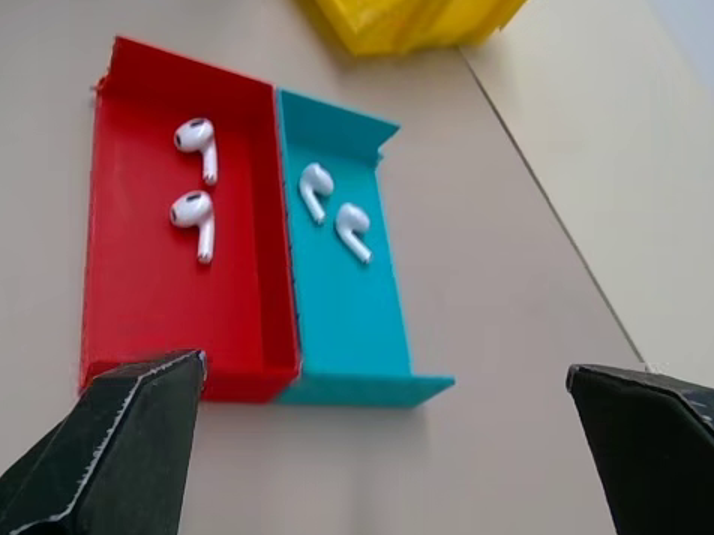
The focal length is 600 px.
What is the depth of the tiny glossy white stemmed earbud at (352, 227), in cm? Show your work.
True size ≈ 2.5 cm
Endpoints: (352, 204), (354, 253)
Size in the image = √((354 - 352)² + (253 - 204)²) = 49 px
Depth = focal length · true size / size in the image = 600 · 2.5 / 49 = 30.6 cm
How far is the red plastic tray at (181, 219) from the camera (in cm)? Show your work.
True size ≈ 8.0 cm
Endpoints: (90, 214), (285, 226)
Size in the image = √((285 - 90)² + (226 - 214)²) = 195 px
Depth = focal length · true size / size in the image = 600 · 8.0 / 195 = 24.6 cm
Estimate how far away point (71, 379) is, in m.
0.213
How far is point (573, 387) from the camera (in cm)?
10.1
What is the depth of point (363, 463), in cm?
25.2
